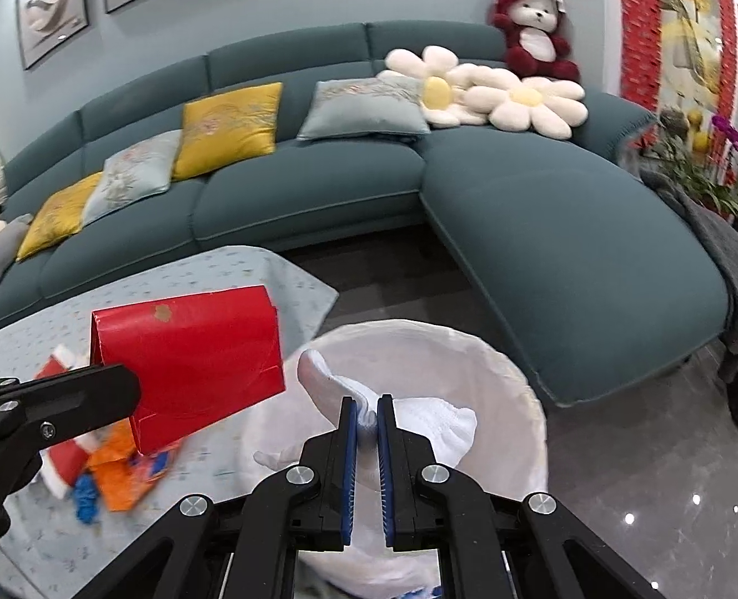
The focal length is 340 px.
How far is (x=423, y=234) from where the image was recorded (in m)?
1.324

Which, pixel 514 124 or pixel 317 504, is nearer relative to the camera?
pixel 317 504

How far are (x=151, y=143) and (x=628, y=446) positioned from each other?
1.842 m

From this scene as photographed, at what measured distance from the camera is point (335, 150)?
992mm

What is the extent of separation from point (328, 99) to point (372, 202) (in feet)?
1.571

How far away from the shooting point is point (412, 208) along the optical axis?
999mm

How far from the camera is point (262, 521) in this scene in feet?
0.194

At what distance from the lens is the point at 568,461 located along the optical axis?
2.024 feet

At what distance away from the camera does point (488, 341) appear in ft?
2.990

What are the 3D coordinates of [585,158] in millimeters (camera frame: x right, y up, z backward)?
(677, 459, -866)

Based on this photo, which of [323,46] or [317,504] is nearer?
[317,504]

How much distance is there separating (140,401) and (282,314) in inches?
15.45

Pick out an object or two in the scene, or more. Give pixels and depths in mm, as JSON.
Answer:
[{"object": "white sock-like cloth", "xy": [421, 416], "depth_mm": 133}]

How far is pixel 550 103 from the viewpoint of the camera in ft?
3.494

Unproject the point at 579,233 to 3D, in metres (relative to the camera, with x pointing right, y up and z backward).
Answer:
(0.399, 0.133, -0.561)

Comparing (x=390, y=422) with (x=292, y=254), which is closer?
(x=390, y=422)

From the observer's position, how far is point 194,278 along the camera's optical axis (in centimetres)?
50.3

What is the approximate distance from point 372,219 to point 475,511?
3.251ft
